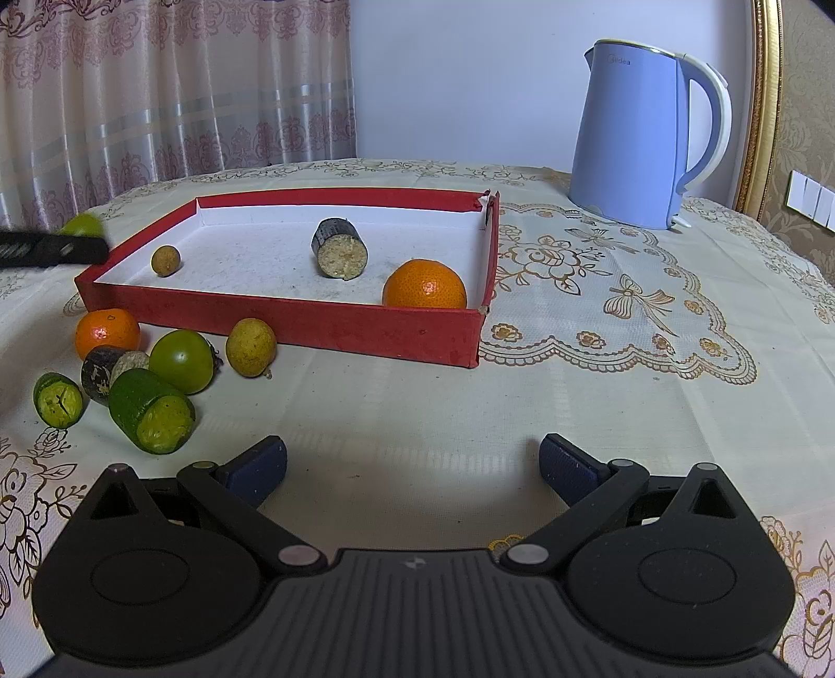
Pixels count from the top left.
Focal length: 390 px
How long is the orange, as best you can tell in centimeters? Roughly is fine. Answer: 4 centimeters end to end.
Distance between the orange at 425,286 and the green round fruit at 182,360 please
(Unit: centimeters) Roughly is fine. Answer: I'd say 13 centimeters.
I'd like to know the distance between the blue kettle at 636,141 and the small brownish round fruit at 166,260. (Unit: centimeters) Roughly is fine. Answer: Roughly 50 centimeters.
Calculate the distance from the tablecloth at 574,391 to the yellowish oval fruit at 250,347. (Unit: centimeters) Roughly is fine. Answer: Estimated: 16 centimeters.
